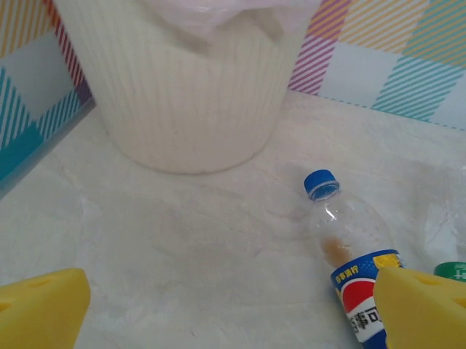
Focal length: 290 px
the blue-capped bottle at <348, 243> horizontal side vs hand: Right
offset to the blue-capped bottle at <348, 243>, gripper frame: 11cm right, 9cm down, 13cm forward
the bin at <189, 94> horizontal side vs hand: Left
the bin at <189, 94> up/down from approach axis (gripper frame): 3cm up
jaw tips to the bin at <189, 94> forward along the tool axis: 17cm
